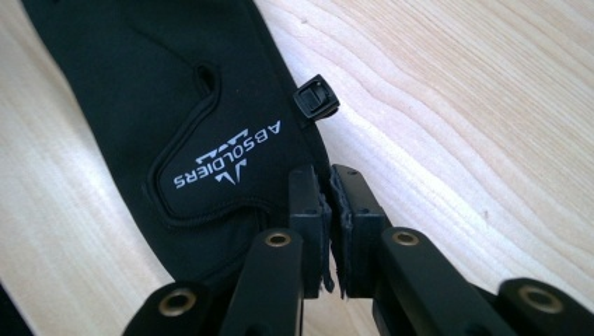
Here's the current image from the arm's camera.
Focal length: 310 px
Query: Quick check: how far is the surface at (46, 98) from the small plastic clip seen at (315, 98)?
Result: around 178 millimetres
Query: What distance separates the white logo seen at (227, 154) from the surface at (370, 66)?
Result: around 115 millimetres
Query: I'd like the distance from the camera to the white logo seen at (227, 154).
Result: around 141 millimetres
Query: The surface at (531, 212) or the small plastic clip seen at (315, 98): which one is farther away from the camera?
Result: the surface at (531, 212)
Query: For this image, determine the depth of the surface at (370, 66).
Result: around 197 millimetres
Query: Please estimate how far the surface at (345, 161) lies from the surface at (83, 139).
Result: around 158 millimetres
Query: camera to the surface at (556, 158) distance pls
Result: around 184 millimetres
